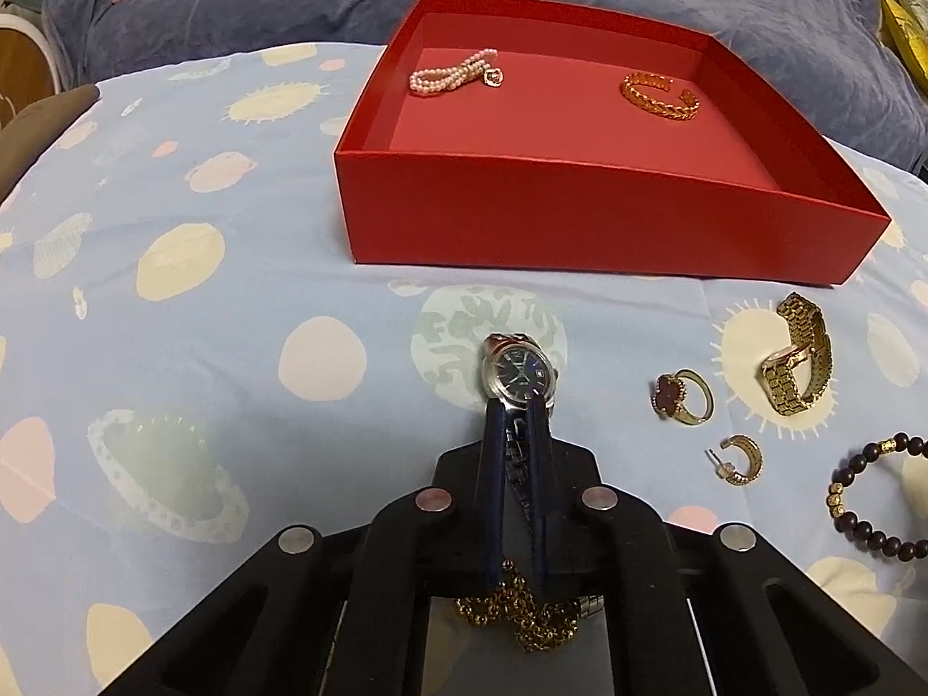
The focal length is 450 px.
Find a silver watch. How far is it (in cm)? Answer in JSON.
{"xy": [517, 366], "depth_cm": 13.1}
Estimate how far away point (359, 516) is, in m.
0.105
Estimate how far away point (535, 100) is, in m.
0.263
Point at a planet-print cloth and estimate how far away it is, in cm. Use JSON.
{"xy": [175, 370], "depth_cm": 11.8}
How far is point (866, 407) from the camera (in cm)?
15.2
